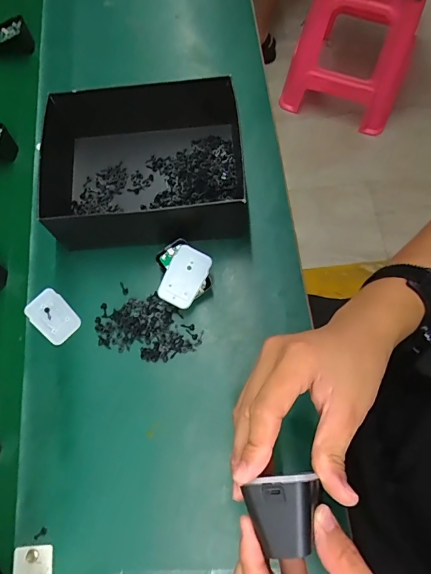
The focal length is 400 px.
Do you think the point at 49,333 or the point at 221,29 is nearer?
the point at 49,333

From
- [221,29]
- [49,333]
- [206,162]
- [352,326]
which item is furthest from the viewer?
[221,29]

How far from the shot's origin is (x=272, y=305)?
49.3cm

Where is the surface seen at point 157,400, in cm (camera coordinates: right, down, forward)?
(-6.5, 12.8, 44.9)

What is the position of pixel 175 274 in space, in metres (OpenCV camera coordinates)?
(-0.047, -0.014, 0.464)

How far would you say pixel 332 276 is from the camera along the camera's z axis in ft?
4.14

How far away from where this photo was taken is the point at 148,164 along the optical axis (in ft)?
1.82

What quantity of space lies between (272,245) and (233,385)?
0.19 meters

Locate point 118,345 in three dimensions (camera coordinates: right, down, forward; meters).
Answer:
(-0.115, 0.070, 0.473)

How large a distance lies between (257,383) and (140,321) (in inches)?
9.46

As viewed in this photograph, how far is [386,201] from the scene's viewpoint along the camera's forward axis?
1.56 meters

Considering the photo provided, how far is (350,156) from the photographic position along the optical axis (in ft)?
4.82

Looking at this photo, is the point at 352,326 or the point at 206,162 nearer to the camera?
the point at 352,326

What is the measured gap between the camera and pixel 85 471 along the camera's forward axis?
0.42 m

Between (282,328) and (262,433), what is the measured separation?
24.7 centimetres

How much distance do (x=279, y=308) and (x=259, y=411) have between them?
26.0 cm

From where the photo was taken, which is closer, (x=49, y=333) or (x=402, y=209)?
(x=49, y=333)

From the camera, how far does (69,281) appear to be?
498 millimetres

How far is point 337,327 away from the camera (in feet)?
1.02

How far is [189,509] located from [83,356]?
0.670 feet

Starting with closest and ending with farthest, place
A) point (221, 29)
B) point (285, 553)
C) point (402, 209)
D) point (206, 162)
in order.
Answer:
1. point (285, 553)
2. point (206, 162)
3. point (221, 29)
4. point (402, 209)

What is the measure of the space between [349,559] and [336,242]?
1.16 m

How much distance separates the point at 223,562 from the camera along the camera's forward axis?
15.52 inches
